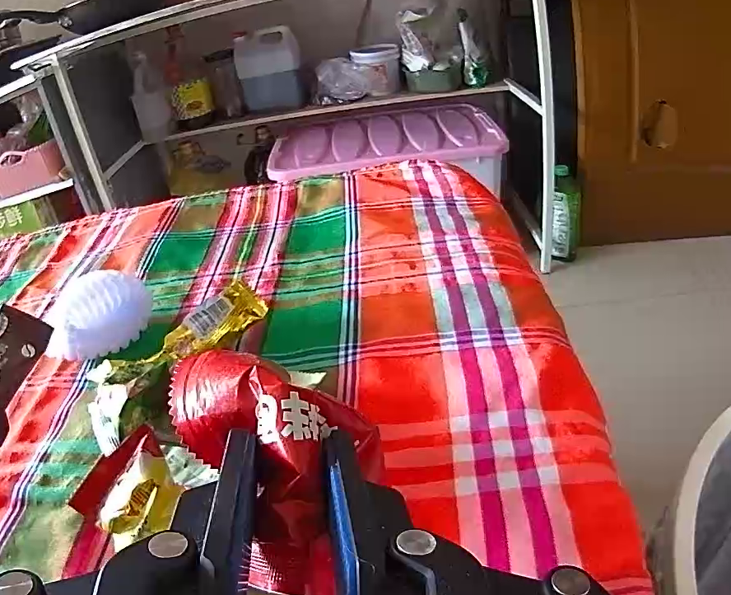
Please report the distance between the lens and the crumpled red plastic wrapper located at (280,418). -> 0.109 m.
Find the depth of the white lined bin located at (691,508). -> 0.197 m.
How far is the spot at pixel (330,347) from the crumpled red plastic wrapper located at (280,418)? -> 0.154 m.
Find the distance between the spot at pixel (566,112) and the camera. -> 1.102 m.
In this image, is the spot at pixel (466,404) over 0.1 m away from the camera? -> Yes.
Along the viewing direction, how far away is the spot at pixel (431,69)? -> 1.148 m.
